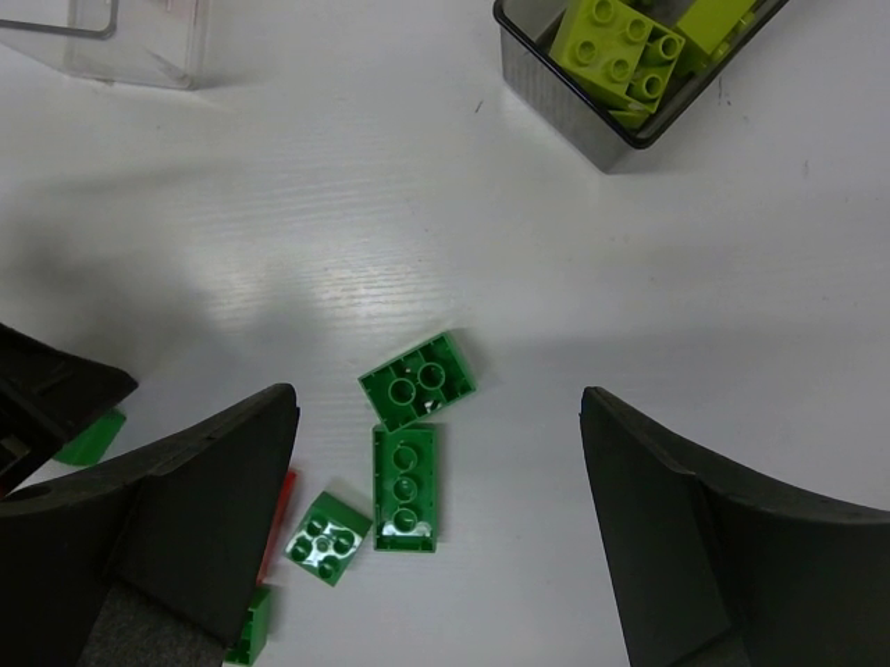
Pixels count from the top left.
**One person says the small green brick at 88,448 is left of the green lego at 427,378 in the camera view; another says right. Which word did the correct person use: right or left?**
left

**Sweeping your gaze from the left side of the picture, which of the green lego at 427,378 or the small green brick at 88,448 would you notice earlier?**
the small green brick

